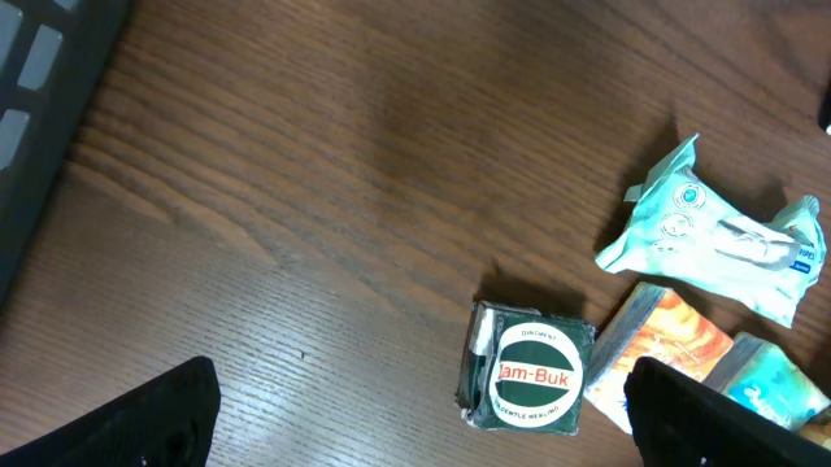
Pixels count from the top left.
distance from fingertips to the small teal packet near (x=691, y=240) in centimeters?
18.4cm
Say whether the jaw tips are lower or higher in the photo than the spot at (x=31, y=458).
higher
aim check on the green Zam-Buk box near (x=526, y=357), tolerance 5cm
nope
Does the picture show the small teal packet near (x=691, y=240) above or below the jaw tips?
above
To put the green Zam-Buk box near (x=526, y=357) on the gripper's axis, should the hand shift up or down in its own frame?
down
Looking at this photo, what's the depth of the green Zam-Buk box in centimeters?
21.6cm
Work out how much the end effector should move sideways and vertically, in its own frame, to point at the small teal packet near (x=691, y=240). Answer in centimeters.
right 13.9cm, down 2.4cm
